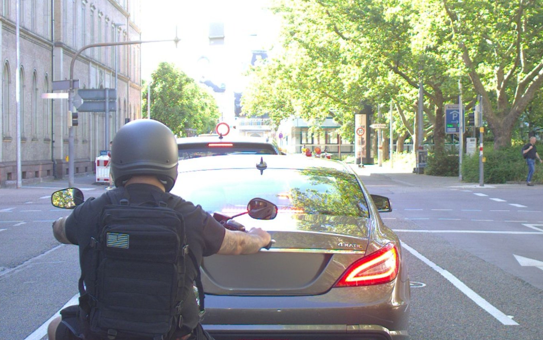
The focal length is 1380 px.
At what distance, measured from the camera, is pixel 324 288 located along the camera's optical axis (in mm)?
7994

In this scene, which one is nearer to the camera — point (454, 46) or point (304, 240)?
point (304, 240)

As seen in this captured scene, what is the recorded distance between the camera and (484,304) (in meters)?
13.3

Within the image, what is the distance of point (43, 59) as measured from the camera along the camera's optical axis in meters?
55.2

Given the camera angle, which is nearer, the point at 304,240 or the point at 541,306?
the point at 304,240

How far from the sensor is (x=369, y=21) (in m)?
71.1

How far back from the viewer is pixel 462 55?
58.7 meters

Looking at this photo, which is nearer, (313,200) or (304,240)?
(304,240)

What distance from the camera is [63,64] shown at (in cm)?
6022

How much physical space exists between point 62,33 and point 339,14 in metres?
21.4

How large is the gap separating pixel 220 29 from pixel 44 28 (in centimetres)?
786

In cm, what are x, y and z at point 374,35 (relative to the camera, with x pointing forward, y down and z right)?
(7209, -696, 537)

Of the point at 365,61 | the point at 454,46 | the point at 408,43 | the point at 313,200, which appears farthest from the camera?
the point at 365,61

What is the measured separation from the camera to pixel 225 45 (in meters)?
51.9

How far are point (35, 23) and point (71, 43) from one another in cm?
684

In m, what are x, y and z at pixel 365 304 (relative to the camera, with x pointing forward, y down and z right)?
(7.95, 0.77, 0.54)

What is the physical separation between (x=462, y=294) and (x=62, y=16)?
47.8 metres

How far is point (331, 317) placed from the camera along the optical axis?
7.85m

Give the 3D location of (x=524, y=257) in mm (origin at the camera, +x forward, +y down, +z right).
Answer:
(19199, 1211, 3517)

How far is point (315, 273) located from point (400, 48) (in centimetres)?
6513

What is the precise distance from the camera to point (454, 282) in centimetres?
1540

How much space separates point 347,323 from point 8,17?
137ft

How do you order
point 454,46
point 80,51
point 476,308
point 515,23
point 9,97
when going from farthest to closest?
point 80,51 > point 454,46 > point 515,23 > point 9,97 > point 476,308
